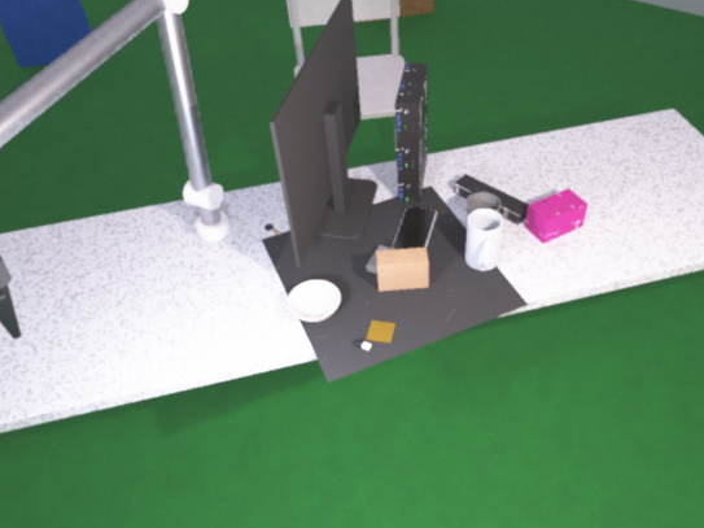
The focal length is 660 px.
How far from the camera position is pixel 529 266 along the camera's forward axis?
1420 millimetres

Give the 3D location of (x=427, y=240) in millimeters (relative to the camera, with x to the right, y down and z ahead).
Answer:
(171, -53, 1491)

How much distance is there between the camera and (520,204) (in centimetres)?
151.8

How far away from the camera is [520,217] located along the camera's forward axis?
4.934ft

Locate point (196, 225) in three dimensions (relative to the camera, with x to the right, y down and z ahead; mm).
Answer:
(-357, -90, 1549)

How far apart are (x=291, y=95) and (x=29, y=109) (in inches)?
16.38

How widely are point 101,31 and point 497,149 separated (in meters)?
1.01

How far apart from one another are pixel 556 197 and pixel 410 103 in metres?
0.40

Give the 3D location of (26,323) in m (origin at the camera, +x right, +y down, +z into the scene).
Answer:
(-0.672, 0.124, 1.417)

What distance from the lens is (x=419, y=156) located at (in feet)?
4.93

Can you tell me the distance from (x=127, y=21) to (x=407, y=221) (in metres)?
0.72

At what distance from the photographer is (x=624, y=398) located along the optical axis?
1.98 meters

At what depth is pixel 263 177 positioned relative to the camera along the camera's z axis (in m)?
2.91

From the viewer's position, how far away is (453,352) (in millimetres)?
2162

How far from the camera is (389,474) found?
1878 millimetres

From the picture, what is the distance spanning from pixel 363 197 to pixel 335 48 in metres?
0.36

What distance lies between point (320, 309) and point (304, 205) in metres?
0.22

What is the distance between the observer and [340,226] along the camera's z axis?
5.066ft
